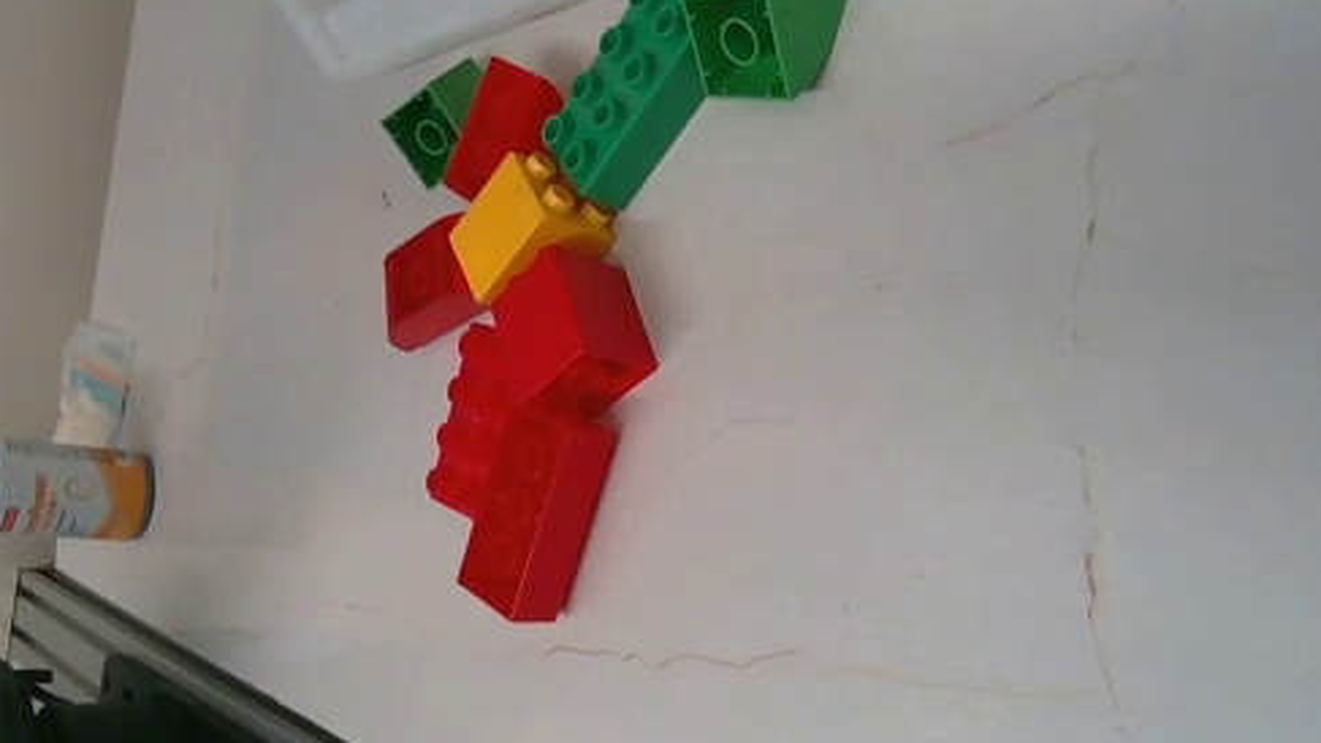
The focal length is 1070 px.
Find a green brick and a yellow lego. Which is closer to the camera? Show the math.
Green brick: pixel (763, 17), depth ~ 27.8 cm
Yellow lego: pixel (522, 210), depth ~ 33.1 cm
Compare the depths: 27.8 < 33.1
Closer to the camera: green brick
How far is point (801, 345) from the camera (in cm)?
28.5
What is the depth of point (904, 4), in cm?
27.1
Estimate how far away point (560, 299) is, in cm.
31.3
